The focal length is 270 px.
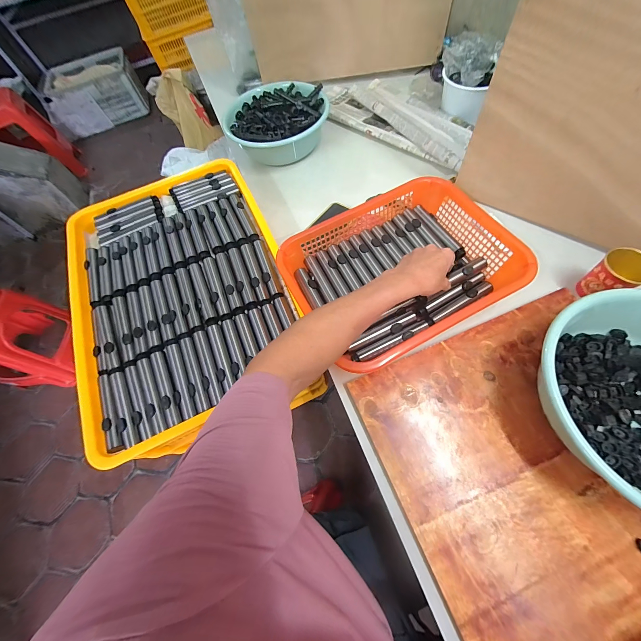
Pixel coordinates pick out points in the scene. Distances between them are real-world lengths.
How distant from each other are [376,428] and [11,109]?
2739 millimetres

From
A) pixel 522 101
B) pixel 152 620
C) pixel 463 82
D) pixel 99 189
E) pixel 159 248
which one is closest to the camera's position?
pixel 152 620

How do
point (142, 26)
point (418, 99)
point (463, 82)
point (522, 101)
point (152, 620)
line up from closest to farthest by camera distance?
point (152, 620), point (522, 101), point (463, 82), point (418, 99), point (142, 26)

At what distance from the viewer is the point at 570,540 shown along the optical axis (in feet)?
1.170

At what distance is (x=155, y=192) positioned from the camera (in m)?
0.664

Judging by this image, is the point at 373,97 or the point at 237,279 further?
the point at 373,97

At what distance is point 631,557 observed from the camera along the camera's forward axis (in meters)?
0.345

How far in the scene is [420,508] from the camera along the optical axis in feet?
1.274

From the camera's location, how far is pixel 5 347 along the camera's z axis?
1.010 metres

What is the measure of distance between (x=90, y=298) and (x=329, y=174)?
66.8cm

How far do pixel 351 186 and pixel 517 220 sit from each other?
0.413 meters

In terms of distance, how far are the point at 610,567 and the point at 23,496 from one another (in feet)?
5.607

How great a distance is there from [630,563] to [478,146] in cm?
70.1

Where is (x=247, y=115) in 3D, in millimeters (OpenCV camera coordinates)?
(-214, -601, 790)

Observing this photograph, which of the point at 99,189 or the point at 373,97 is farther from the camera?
the point at 99,189

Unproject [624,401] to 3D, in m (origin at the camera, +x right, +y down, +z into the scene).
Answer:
(0.462, 0.123, 0.410)

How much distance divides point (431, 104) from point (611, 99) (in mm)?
531

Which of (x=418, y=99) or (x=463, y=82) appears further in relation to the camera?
(x=418, y=99)

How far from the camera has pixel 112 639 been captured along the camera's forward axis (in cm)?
12.6

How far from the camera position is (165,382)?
479 mm

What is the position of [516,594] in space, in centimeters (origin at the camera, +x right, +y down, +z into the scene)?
(24.8, 34.6, 34.1)

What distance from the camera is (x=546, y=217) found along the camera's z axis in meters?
0.570

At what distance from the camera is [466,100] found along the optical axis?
2.300 ft
